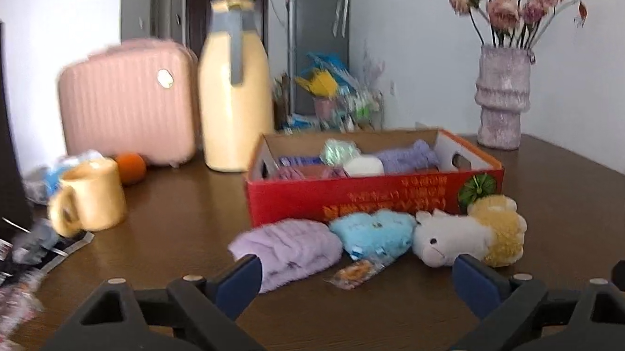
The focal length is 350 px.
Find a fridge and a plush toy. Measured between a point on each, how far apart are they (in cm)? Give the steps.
Fridge: pixel (310, 10), depth ≈ 295.2 cm
Plush toy: pixel (443, 236), depth ≈ 32.8 cm
Offset in the image plane ≈ 163.0 cm
Depth offset = 295.2 - 32.8 = 262.4 cm
Straight-line distance = sqrt(offset in the image plane^2 + depth offset^2) = sqrt(163.0^2 + 262.4^2) = 308.9 cm
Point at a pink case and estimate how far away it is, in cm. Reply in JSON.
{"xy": [117, 105], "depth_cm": 54.5}
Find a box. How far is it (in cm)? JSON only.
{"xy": [273, 200], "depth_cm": 38.9}
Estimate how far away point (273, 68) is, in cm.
456.1
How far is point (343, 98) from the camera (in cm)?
240.5
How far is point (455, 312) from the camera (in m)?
0.284
